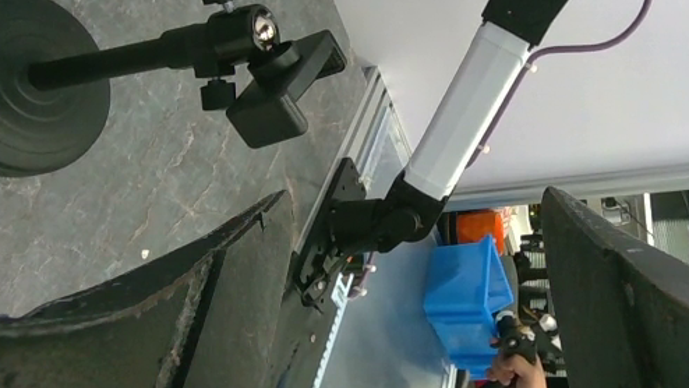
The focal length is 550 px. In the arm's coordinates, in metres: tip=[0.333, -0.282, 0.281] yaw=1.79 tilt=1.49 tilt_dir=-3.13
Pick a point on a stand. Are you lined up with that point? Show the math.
Stand: pixel (41, 74)
Going straight down, the gripper lands: left of the image
Error right in the image ≈ 0.031 m
Error up in the image ≈ 0.115 m
Image right, in the arm's axes = (cos(yaw), sin(yaw)) = (cos(1.79), sin(1.79)) = (-0.217, 0.976)
Image up, in the arm's axes = (-sin(yaw), cos(yaw)) = (-0.976, -0.217)
Move = error right × image right + error up × image up = 0.031 × (-0.217, 0.976) + 0.115 × (-0.976, -0.217) = (-0.119, 0.005) m
New position = tip + move = (0.333, -0.282) + (-0.119, 0.005) = (0.214, -0.277) m
Distance to move = √((-0.119)² + 0.005²) = 0.119 m
Lined up (within 0.02 m)? 0.119 ≥ 0.02, so no
